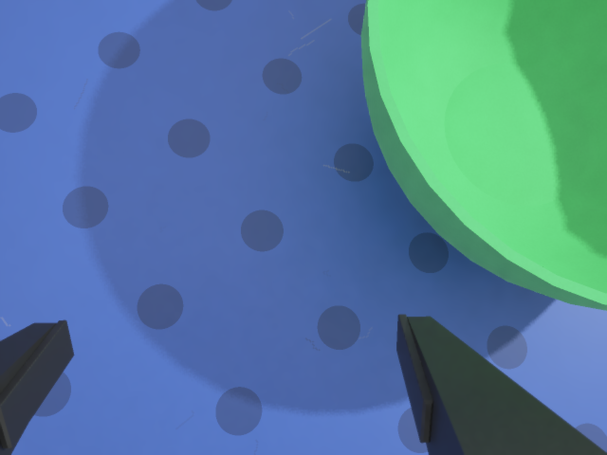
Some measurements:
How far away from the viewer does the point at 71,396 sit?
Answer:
18.3cm.
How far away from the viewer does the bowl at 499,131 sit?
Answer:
22.3cm.
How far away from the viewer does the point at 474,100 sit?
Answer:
22.4cm.
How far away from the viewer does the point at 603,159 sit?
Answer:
22.4cm.
